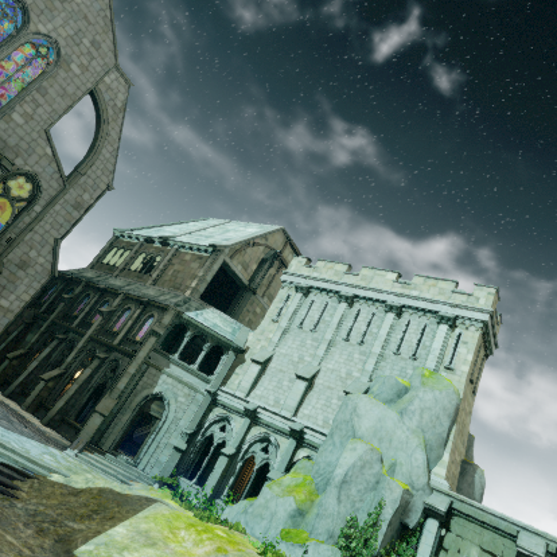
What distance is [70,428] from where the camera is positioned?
2522 cm

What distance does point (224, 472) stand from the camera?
23444 mm

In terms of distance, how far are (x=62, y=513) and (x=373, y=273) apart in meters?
19.8

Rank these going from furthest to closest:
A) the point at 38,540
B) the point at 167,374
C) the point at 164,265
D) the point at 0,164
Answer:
the point at 164,265
the point at 167,374
the point at 0,164
the point at 38,540

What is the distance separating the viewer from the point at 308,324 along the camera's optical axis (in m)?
27.4

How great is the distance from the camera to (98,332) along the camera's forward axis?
97.4ft

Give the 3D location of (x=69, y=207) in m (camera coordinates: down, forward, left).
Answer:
(-4.37, 27.08, 12.72)

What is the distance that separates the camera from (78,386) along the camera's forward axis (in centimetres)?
2630

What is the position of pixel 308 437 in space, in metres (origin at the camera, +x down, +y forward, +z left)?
(8.18, 22.42, -1.63)

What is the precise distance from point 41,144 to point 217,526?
2217 centimetres

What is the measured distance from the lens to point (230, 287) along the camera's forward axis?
47374 millimetres

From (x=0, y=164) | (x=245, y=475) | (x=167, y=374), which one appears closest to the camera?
(x=0, y=164)

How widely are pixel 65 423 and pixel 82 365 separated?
396 cm

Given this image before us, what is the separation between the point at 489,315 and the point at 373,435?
899 cm

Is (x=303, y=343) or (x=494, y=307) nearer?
(x=494, y=307)

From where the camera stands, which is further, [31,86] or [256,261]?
[256,261]

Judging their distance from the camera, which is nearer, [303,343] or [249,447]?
[249,447]

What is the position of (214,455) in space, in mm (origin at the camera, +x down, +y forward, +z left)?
(11126, 27900, 3932)

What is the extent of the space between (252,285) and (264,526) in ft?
58.9

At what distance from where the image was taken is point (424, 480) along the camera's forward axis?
18197 millimetres

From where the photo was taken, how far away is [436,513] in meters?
17.4

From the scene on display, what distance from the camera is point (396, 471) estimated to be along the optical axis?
725 inches

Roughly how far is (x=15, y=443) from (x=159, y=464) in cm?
847
